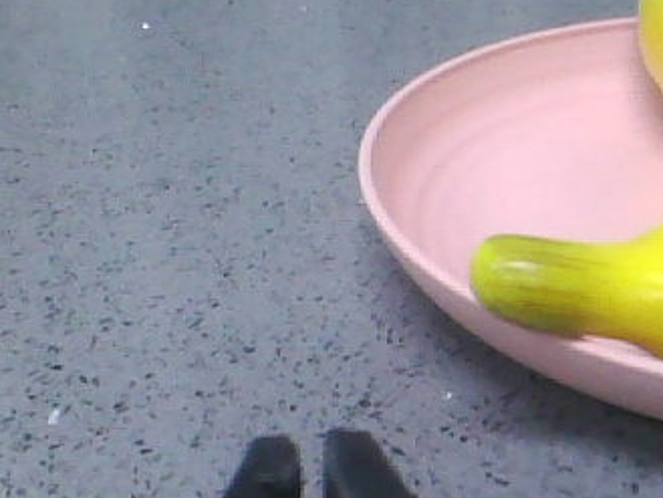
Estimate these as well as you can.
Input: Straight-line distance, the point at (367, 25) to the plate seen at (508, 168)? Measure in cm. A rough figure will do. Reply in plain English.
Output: Estimated: 17 centimetres.
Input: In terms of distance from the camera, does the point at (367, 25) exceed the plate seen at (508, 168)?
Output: Yes.
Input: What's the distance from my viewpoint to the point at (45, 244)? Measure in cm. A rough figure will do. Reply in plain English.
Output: Roughly 29 centimetres from the viewpoint.
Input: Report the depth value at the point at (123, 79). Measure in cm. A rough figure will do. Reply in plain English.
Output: It's 40 centimetres away.
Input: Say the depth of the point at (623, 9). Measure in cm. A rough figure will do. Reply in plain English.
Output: 45 centimetres from the camera.
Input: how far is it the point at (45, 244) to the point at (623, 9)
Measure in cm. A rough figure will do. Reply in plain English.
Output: ~29 centimetres
